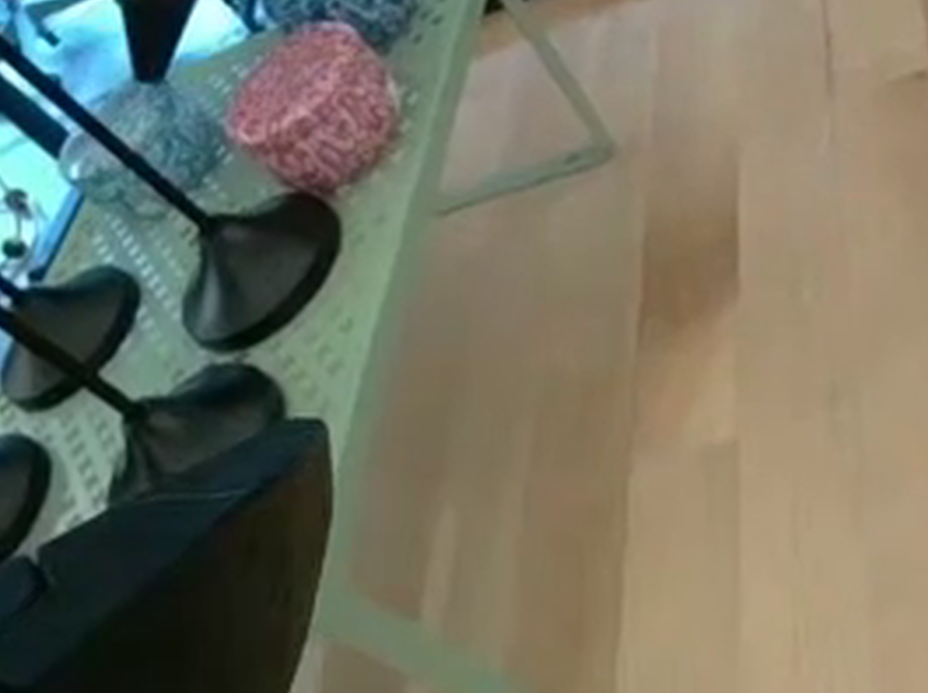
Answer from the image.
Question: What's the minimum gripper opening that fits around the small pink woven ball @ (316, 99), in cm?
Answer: 5.8 cm

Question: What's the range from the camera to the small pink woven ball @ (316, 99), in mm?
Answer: 406 mm

